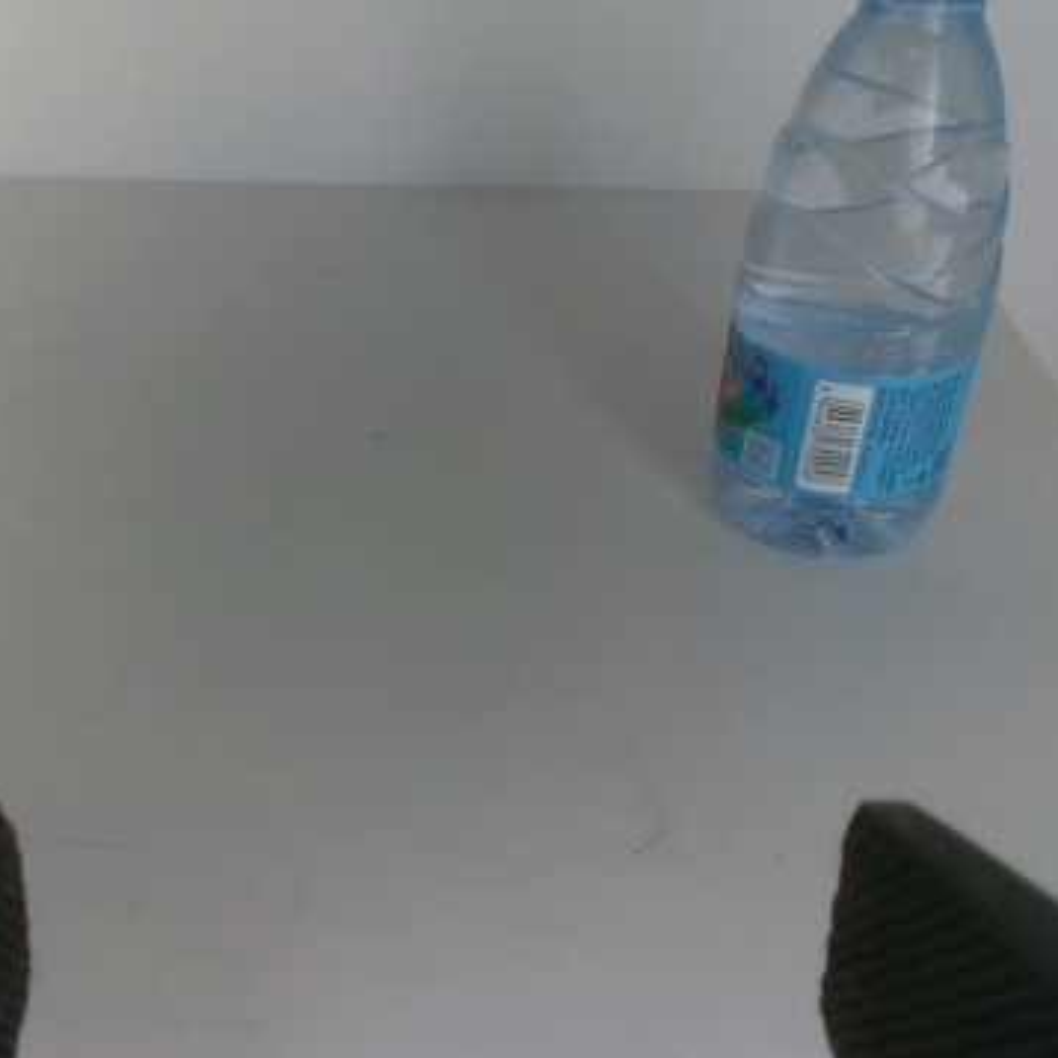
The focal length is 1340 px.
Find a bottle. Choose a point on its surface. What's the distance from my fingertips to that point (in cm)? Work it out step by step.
Where the fingertips would meet: at (439, 889), depth ≈ 11.9 cm
Bottle: at (875, 226), depth ≈ 32.8 cm
Forward = object depth − fingertip depth = 32.8 − 11.9 = 20.9 cm
Right of the fingertips ≈ 11.8 cm
Down from the fingertips ≈ -10.6 cm
Distance = √(forward² + right² + down²) = √(20.9² + 11.8² + (-10.6)²) = 26.2 cm
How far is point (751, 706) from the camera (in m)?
0.35
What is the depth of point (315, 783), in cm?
32.7
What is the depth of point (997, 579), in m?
0.39
